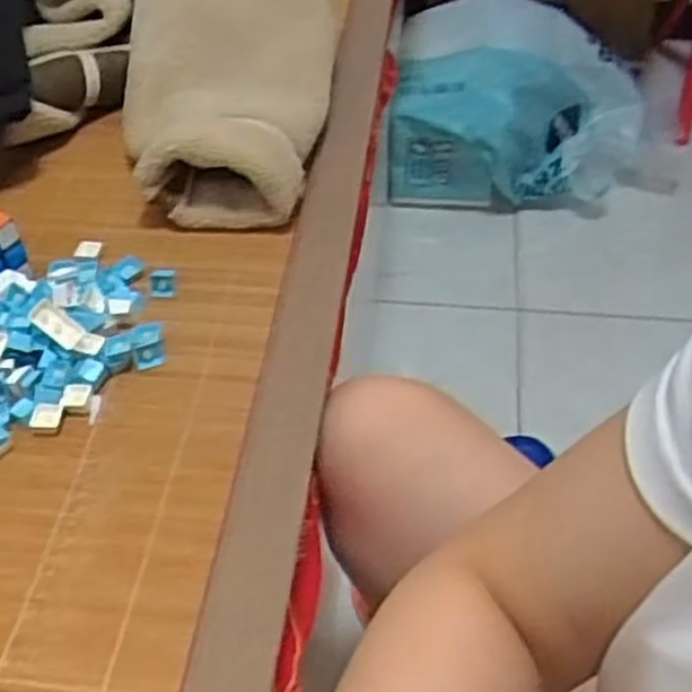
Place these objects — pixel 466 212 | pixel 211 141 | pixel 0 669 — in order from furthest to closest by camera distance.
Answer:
pixel 466 212
pixel 211 141
pixel 0 669

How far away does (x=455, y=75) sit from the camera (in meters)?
1.413

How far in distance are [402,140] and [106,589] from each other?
1051 mm

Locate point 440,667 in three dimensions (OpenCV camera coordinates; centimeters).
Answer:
(3.5, 11.8, 33.2)

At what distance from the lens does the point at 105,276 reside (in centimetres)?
67.0

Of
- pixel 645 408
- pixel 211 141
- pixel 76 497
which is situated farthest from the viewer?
pixel 211 141

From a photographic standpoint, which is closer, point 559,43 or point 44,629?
point 44,629

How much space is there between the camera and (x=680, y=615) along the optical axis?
0.297m

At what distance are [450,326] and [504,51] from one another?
17.95 inches

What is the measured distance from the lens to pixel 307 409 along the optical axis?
591 mm

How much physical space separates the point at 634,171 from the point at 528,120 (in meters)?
0.218

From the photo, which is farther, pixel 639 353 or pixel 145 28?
pixel 639 353

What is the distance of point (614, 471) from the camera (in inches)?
13.06

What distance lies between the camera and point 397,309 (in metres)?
1.328

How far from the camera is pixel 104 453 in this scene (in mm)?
568

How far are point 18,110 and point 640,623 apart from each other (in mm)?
623

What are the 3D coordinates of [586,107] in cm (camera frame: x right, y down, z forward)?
(42.0, -41.6, 156.5)

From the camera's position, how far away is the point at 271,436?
0.574 meters

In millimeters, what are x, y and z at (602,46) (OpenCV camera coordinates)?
(440, -514, 1539)

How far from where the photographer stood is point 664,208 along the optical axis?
4.912 ft

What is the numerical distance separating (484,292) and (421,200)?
0.694 feet

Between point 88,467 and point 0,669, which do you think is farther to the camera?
point 88,467
